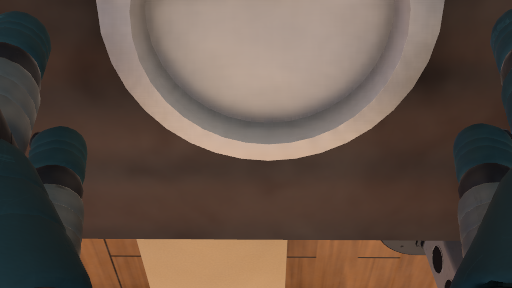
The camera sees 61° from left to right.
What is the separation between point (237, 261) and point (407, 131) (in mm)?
969

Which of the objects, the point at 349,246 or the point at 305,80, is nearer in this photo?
the point at 305,80

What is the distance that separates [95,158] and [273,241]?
89.0cm

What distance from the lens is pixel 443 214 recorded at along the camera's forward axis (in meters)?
0.20

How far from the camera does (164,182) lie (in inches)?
7.31

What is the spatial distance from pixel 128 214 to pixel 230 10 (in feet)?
0.36

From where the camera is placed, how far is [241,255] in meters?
1.07

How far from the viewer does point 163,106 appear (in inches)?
5.60

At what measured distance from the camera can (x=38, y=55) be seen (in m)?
0.10

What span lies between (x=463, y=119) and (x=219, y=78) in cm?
9.2

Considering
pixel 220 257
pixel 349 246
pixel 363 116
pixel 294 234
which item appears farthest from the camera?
pixel 349 246

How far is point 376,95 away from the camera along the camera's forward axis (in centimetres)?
13.8

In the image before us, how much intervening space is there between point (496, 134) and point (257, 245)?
95.0cm

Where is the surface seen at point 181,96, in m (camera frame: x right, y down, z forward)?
(-0.025, -0.016, 0.147)

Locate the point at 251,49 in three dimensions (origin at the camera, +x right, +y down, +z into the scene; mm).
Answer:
(-1, -30, 140)

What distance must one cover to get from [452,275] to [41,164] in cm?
89.3

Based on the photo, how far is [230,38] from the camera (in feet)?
0.45

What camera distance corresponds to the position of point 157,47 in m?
0.14

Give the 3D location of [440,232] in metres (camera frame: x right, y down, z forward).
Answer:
(0.086, 0.041, 0.203)

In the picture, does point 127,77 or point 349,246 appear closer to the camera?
point 127,77

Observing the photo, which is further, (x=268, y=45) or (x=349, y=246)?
(x=349, y=246)

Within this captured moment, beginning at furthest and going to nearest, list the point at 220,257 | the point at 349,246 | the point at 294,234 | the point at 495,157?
the point at 349,246, the point at 220,257, the point at 294,234, the point at 495,157

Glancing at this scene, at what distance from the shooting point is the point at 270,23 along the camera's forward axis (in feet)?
0.44
